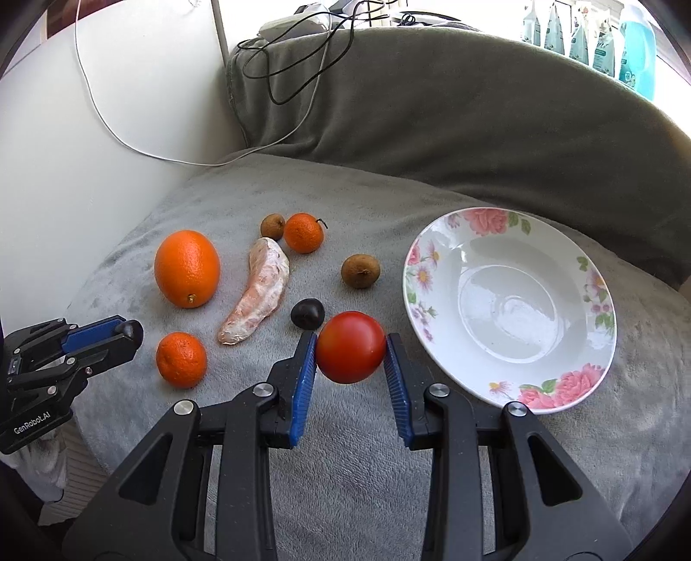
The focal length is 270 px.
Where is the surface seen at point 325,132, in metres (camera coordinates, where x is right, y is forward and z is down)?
(-0.033, 0.361, -0.211)

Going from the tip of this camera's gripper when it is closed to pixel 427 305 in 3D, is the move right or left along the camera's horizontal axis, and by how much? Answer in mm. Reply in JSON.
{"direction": "right", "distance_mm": 51}

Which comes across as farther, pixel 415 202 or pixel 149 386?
pixel 415 202

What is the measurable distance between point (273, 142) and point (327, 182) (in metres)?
0.183

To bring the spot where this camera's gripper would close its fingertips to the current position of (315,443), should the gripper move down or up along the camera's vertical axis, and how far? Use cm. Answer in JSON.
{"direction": "down", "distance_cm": 6.3}

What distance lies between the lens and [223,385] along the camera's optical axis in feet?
0.521

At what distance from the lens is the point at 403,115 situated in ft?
0.919

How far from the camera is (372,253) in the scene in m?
0.230

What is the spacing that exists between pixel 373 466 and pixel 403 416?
0.075 metres

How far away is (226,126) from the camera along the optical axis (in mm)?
411

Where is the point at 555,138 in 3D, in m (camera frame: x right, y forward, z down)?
(0.223, 0.193, -0.144)

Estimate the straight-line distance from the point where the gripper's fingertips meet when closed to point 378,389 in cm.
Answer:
4.7

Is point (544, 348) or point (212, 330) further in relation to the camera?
point (212, 330)

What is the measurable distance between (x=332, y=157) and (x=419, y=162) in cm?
13.8

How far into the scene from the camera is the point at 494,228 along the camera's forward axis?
0.686 feet

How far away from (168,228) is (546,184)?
486 mm

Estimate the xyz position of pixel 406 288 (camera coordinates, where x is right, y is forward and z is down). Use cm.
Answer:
(3.7, 16.6, 1.0)

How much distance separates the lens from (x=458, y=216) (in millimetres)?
210

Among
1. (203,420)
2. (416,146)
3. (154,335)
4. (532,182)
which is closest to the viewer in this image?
(203,420)

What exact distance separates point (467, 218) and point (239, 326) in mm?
203

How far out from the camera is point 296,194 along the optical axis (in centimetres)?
30.5

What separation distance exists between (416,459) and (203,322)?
0.616ft

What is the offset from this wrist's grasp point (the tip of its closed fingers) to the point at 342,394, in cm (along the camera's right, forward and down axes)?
(-0.4, 2.3, 3.9)

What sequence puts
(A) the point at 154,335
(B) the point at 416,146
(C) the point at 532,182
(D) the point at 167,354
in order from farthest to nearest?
(B) the point at 416,146
(C) the point at 532,182
(A) the point at 154,335
(D) the point at 167,354

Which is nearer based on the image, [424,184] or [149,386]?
[149,386]

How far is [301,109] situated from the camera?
1.148 feet

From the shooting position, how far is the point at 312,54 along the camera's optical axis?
258 millimetres
